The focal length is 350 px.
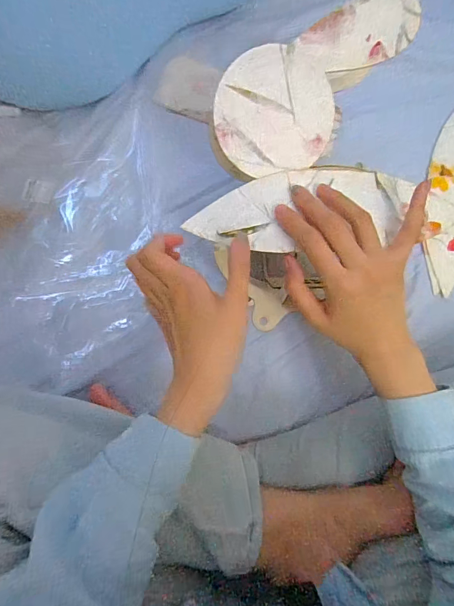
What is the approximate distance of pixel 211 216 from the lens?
341 millimetres

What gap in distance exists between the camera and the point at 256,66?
0.307 metres

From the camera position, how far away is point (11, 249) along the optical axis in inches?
17.21

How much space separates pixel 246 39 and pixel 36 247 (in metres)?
0.400

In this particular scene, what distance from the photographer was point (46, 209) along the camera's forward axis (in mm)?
448

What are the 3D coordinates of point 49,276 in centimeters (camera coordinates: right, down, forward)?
(-22.1, -3.3, 44.0)

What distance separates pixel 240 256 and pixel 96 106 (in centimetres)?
34.8

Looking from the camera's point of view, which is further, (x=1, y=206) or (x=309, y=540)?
(x=1, y=206)

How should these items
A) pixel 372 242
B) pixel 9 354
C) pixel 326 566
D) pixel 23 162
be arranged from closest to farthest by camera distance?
pixel 372 242
pixel 326 566
pixel 9 354
pixel 23 162

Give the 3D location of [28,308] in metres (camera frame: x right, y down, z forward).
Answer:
(-0.242, 0.006, 0.432)

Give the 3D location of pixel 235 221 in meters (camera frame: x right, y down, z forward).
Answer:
(0.008, -0.077, 0.335)

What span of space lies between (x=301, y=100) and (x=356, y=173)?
84 mm

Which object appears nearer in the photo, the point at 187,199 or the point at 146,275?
the point at 146,275

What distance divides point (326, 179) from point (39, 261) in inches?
13.79

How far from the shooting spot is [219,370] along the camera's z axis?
29.4 cm

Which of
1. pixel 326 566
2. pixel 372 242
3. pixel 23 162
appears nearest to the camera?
pixel 372 242

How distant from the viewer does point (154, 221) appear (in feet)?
1.500

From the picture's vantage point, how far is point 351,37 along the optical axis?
0.307m

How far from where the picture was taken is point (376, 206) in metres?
0.334

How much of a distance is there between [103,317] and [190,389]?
0.201m

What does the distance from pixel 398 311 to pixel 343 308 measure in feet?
0.201

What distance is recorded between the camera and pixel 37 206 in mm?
447

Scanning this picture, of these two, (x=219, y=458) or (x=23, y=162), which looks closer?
(x=219, y=458)
